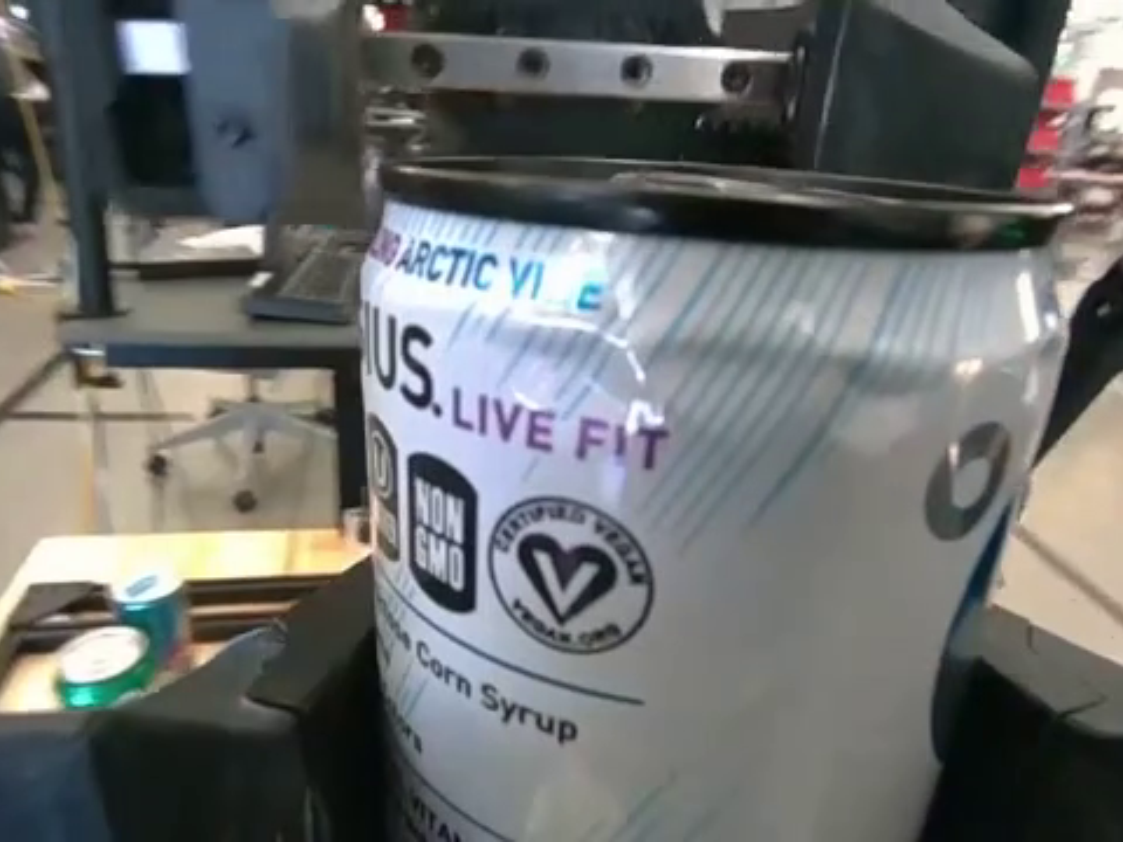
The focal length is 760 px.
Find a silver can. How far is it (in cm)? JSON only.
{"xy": [710, 363], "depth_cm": 4.7}
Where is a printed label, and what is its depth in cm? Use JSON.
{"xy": [569, 569], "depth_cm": 5.3}
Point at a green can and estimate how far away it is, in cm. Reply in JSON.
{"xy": [108, 667], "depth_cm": 51.6}
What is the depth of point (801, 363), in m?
0.05
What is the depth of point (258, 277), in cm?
111.6
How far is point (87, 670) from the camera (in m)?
0.52
